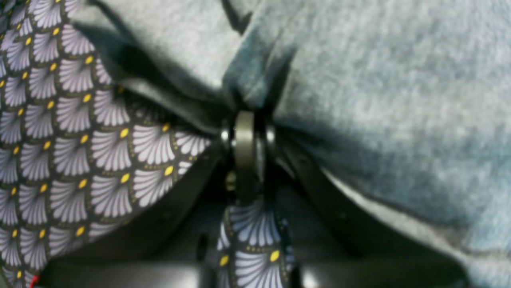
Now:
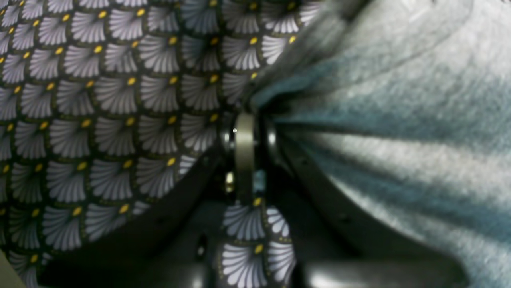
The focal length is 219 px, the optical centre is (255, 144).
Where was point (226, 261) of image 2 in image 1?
[96, 192]
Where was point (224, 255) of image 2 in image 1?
[94, 187]
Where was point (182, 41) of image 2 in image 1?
out of view
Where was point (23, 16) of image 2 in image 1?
out of view
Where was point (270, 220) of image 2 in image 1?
[138, 148]
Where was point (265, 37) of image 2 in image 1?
out of view
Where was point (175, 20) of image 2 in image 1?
out of view
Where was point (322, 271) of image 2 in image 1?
on the gripper
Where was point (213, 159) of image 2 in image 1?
on the gripper
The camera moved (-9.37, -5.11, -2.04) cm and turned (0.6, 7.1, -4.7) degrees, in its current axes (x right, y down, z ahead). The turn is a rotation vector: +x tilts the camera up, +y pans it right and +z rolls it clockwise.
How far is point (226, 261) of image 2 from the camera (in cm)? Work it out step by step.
In image 1: (96, 192)
Lens distortion: small
Without the rotation = (96, 192) rotated by (-0.6, -7.1, 4.7) degrees = (46, 184)
Shift in x = 46 - 226 = -180 px
Pixels from centre = 46 - 255 = -209 px
Depth = (focal length * move right - pixels from centre * move ahead) / shift = (219 * (-9.37) - (-209) * (-2.04)) / (-180) = (-2052.03 - 426.36) / (-180) = -2478.39 / (-180) = 13.8 cm
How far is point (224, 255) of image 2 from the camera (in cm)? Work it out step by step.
In image 1: (94, 187)
Lens distortion: small
Without the rotation = (94, 187) rotated by (-0.6, -7.1, 4.7) degrees = (44, 178)
Shift in x = 44 - 224 = -180 px
Pixels from centre = 44 - 255 = -211 px
Depth = (focal length * move right - pixels from centre * move ahead) / shift = (219 * (-9.37) - (-211) * (-2.04)) / (-180) = (-2052.03 - 430.44) / (-180) = -2482.47 / (-180) = 13.8 cm
